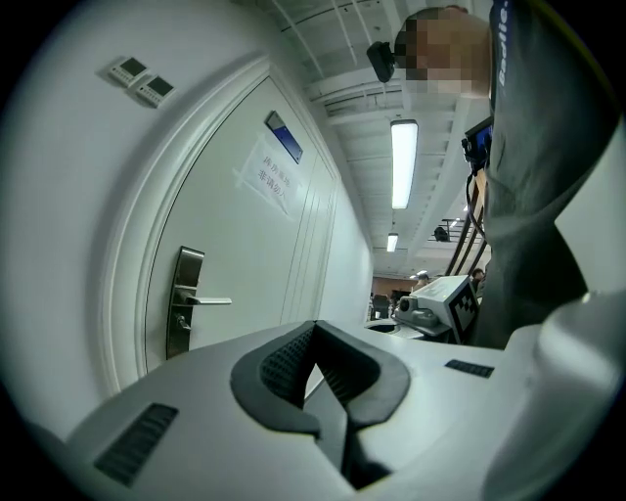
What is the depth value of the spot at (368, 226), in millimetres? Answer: I'd estimate 3095 millimetres.
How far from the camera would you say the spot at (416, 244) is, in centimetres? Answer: Around 303 centimetres.
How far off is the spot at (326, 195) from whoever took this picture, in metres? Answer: Close to 1.10 metres.
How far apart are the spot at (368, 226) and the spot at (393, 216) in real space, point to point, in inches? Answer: Roughly 26 inches in a straight line.
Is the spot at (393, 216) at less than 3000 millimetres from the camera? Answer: yes
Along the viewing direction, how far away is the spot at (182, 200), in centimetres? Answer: Approximately 31 centimetres.
